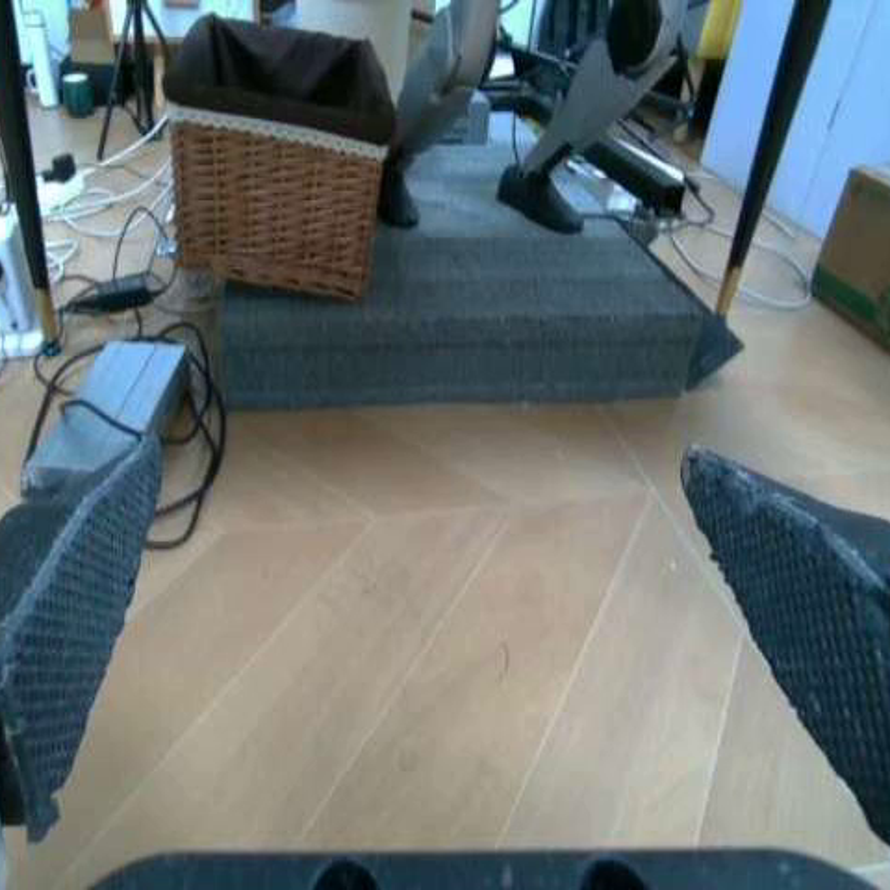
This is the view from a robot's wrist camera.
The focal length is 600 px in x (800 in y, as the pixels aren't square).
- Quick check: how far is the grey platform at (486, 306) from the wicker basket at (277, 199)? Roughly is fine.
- 0.35 metres.
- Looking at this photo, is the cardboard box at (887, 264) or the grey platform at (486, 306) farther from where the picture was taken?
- The cardboard box.
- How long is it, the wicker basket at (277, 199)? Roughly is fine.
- 0.29 metres.
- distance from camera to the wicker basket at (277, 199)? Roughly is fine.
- 0.87 metres.
